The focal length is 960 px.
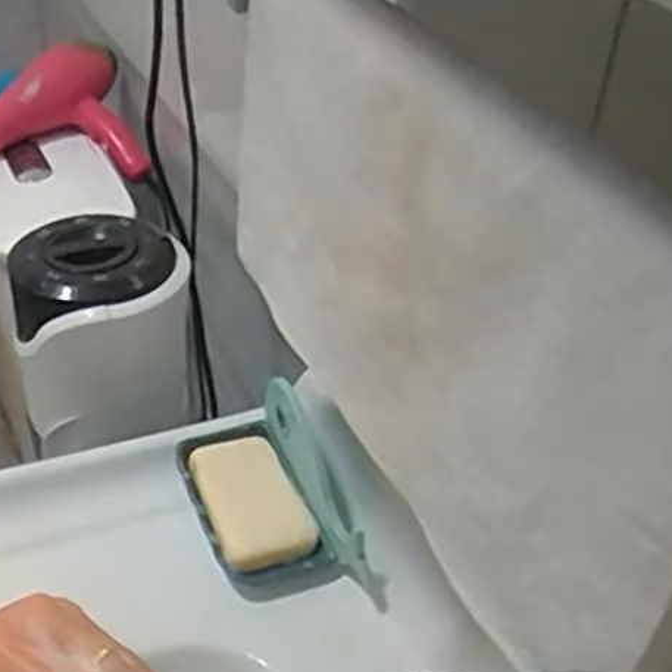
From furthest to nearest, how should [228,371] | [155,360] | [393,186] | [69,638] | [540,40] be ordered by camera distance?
1. [228,371]
2. [155,360]
3. [540,40]
4. [393,186]
5. [69,638]

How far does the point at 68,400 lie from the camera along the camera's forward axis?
70.3 centimetres

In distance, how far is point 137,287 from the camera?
70.6 centimetres

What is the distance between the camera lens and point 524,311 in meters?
0.338

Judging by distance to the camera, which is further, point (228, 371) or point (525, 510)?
point (228, 371)

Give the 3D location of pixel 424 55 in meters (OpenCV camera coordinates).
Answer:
(0.030, -0.101, 0.382)

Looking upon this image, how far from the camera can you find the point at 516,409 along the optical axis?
354mm

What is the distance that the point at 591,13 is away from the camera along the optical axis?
16.88 inches

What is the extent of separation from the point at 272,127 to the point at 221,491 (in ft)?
0.784

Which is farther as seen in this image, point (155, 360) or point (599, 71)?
point (155, 360)

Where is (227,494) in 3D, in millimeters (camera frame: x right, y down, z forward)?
(-72, 105, 627)

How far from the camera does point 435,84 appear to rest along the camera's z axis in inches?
14.53

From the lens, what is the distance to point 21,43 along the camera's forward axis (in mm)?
1660

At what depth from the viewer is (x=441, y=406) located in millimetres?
406

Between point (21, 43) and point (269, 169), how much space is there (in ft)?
4.249

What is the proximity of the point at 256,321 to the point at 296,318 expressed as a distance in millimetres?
433

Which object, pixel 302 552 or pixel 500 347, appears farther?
pixel 302 552

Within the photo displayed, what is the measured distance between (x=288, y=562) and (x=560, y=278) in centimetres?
34.2

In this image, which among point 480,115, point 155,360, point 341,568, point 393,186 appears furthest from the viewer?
point 155,360

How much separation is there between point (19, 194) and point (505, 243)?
84.7cm

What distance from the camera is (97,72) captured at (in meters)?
1.151

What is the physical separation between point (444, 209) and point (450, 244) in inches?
0.51

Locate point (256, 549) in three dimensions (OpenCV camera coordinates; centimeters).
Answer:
(-5.1, 13.7, 60.5)
